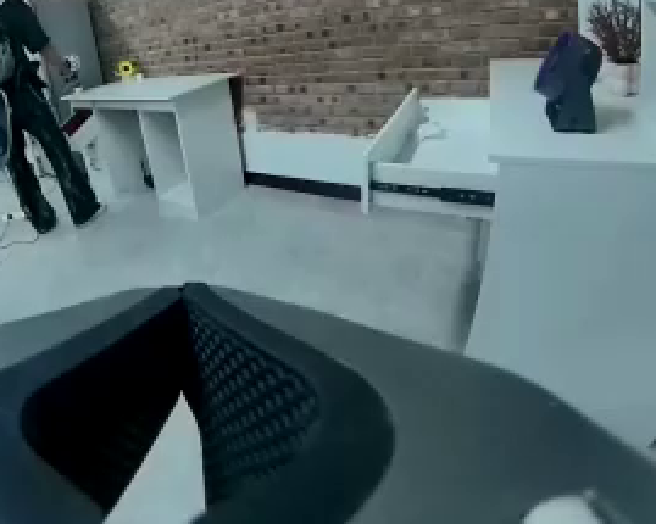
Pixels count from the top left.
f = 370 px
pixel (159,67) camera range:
2.1 m
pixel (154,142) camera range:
1.8 m
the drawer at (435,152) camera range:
1.0 m
